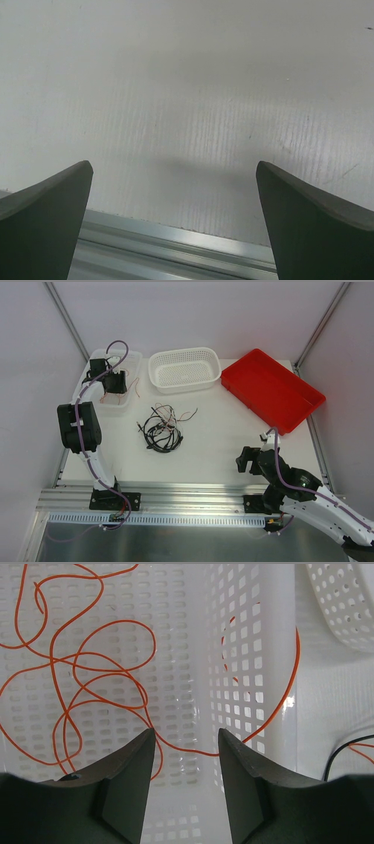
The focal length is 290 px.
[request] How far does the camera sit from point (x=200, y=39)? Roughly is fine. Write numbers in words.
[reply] Two hundred fifty millimetres.
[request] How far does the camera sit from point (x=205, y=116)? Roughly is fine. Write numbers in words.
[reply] Two hundred forty-eight millimetres.
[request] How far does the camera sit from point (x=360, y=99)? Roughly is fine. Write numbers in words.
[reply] Two hundred twenty-five millimetres.
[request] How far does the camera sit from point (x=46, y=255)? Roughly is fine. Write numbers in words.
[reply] Ninety-nine millimetres.
